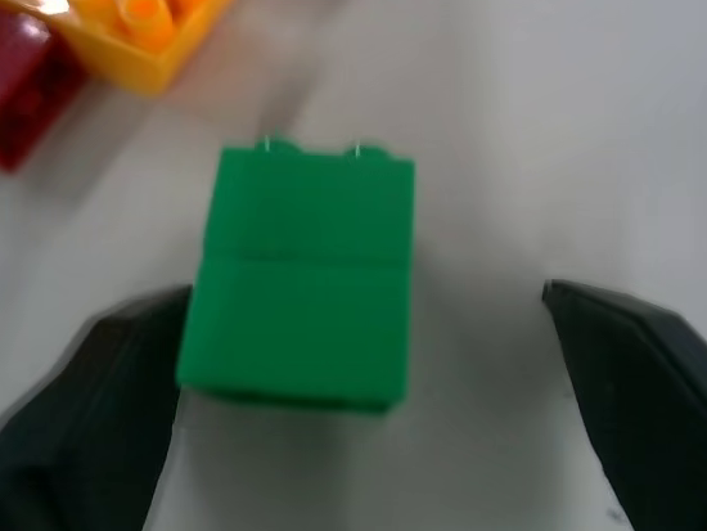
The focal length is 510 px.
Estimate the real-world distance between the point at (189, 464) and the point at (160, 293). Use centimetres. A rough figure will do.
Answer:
approximately 3 centimetres
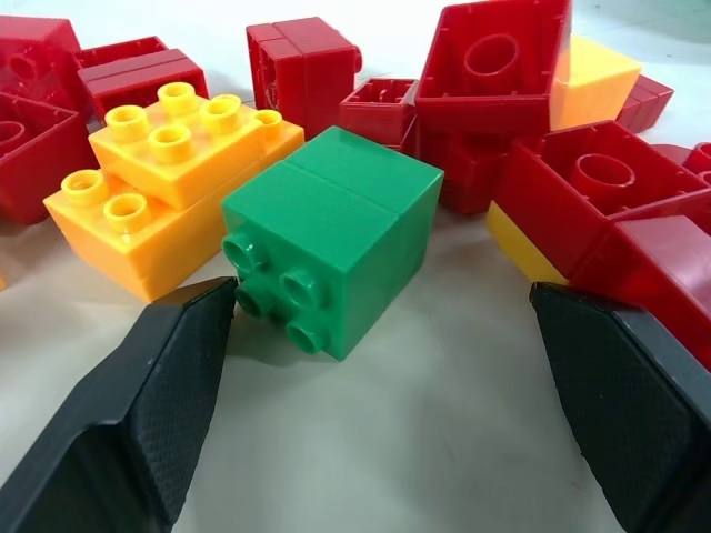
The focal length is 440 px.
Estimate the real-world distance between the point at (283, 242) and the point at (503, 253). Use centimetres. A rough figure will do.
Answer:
approximately 6 centimetres
